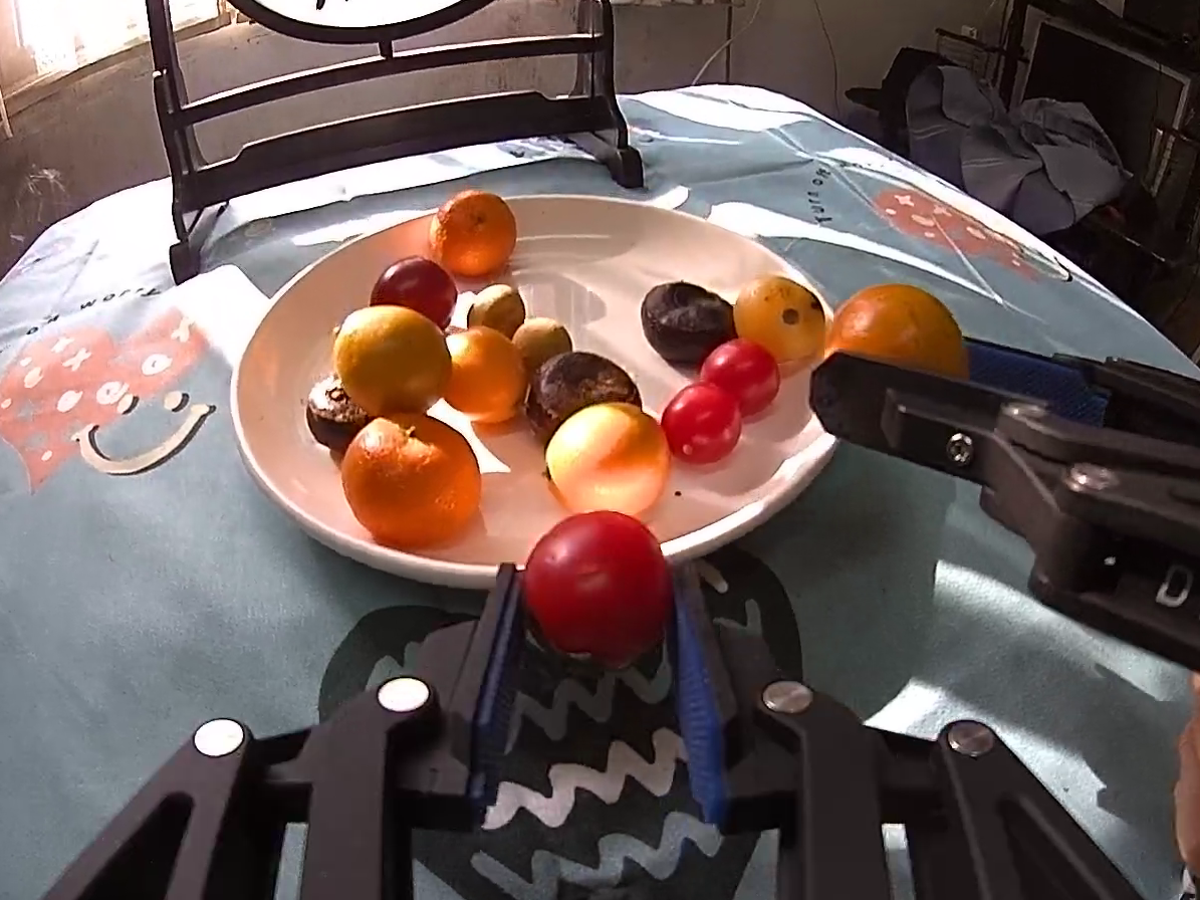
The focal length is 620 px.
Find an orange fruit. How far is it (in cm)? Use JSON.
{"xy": [411, 476], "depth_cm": 17.5}
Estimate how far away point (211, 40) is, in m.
0.732
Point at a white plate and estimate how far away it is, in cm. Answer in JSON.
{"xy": [583, 267], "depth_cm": 33.5}
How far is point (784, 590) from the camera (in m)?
0.191
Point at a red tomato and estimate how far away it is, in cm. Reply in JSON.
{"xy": [594, 576], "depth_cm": 10.5}
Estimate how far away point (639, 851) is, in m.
0.133
